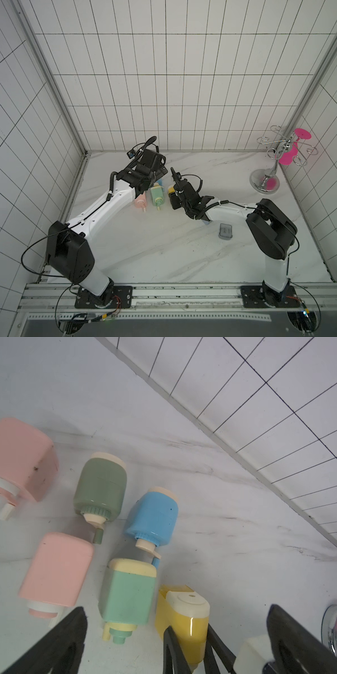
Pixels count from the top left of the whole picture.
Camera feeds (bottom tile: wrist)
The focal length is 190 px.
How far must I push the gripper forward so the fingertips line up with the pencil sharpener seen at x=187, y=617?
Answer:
Roughly 7.7 cm.
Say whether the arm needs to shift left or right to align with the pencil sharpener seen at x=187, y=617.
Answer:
Right.
